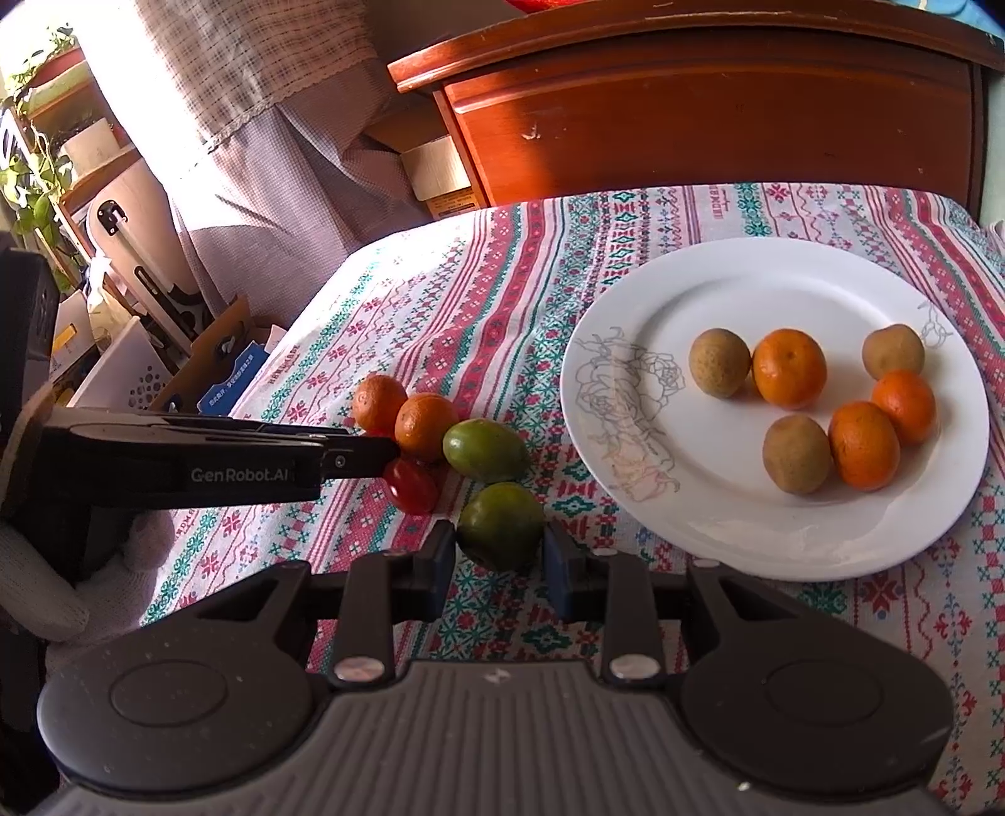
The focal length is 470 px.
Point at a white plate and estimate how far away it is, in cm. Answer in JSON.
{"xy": [678, 454], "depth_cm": 17.1}
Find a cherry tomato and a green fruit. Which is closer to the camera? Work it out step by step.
Cherry tomato: at (413, 491), depth ≈ 19.9 cm
Green fruit: at (500, 525), depth ≈ 13.9 cm
Depths: 13.9 < 19.9
Closer to the camera: green fruit
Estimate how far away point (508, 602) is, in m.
0.16
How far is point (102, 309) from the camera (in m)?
0.48
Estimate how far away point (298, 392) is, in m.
0.30
